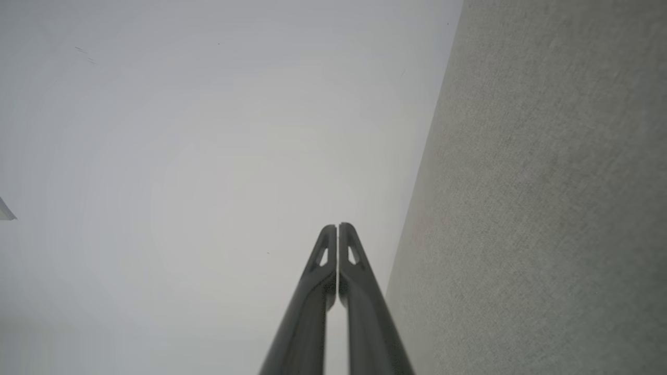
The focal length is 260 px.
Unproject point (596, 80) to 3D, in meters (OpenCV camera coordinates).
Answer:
(0.142, -0.058, 0.133)

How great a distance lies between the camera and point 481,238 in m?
0.235

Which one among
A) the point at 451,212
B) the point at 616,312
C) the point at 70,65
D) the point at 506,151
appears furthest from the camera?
the point at 70,65

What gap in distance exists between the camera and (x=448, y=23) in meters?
0.496

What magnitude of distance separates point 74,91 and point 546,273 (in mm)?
775

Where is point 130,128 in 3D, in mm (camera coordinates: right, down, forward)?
(-434, -126, 536)

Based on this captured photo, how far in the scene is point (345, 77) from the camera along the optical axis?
20.81 inches

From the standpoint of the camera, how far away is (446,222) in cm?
31.0

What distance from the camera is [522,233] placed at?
0.185m

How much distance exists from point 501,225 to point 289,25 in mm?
499

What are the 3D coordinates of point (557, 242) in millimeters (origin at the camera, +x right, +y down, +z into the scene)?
(138, 34, 156)

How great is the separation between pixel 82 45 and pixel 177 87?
0.181 m

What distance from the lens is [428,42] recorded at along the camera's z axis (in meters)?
0.511

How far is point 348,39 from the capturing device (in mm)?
508

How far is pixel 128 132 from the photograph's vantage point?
0.540 m

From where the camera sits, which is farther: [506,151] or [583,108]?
[506,151]

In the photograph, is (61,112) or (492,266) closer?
(492,266)

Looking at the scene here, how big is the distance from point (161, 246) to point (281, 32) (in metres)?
0.604

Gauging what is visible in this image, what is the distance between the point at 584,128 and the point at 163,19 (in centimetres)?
61.5

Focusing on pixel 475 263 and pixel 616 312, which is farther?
pixel 475 263

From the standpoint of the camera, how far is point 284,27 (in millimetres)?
492

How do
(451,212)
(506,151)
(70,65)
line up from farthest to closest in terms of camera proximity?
1. (70,65)
2. (451,212)
3. (506,151)

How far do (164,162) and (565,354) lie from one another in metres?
0.694
